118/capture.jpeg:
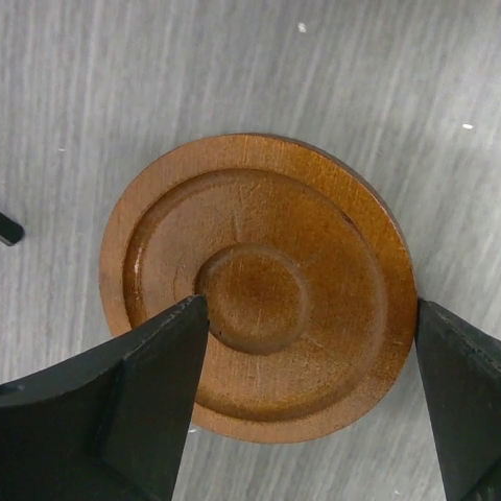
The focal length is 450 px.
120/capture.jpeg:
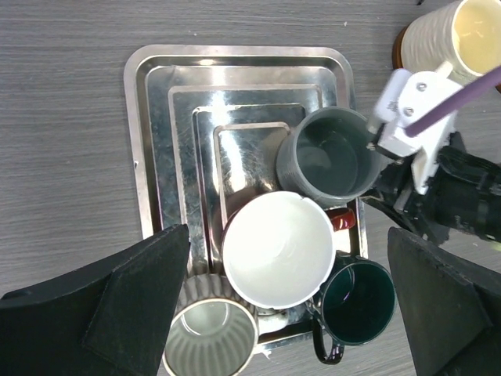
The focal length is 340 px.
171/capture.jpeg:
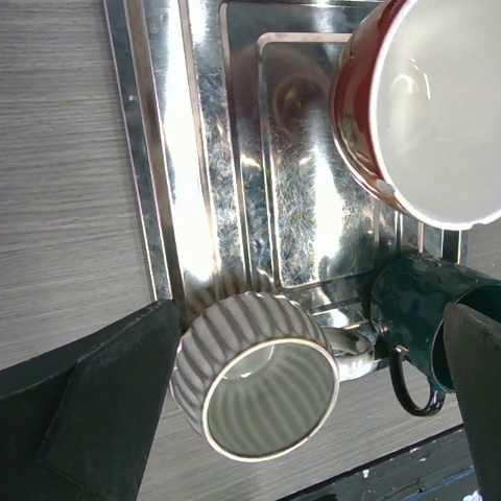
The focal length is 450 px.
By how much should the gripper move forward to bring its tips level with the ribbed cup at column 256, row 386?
2.0 inches.
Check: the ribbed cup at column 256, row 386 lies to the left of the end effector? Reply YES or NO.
YES.
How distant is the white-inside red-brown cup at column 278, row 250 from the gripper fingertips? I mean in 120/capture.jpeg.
7.8 inches.
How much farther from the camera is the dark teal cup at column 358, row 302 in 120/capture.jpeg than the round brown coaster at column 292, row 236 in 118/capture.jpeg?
10.3 inches.
